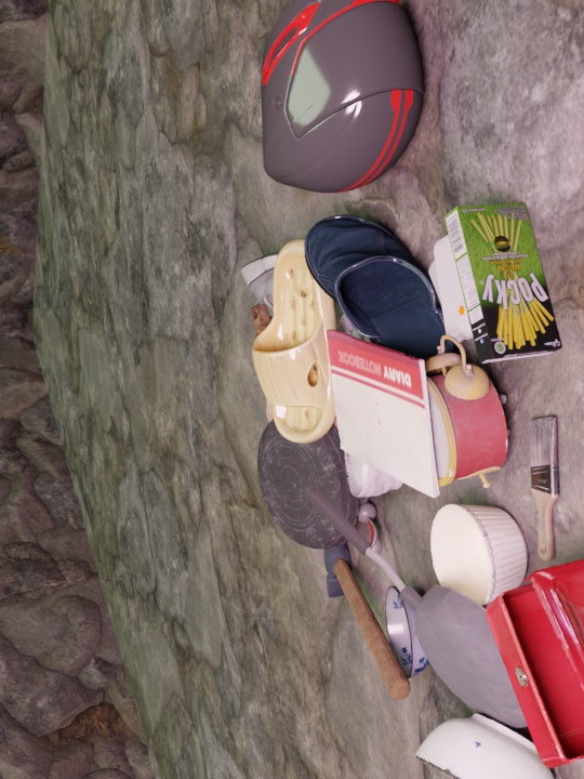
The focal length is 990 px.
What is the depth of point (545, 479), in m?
0.982
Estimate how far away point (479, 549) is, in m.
1.026
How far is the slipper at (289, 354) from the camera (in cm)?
124.0
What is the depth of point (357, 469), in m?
1.191
